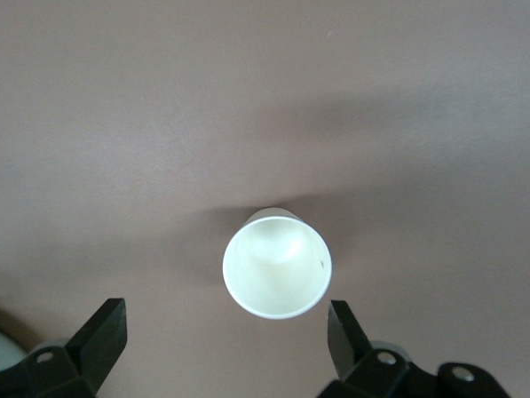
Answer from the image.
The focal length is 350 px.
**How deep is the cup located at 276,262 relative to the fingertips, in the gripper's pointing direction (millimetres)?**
About 151 millimetres.

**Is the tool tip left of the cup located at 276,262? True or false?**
true

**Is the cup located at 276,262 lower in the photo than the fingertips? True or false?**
False.

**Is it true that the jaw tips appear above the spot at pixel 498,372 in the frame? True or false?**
True.

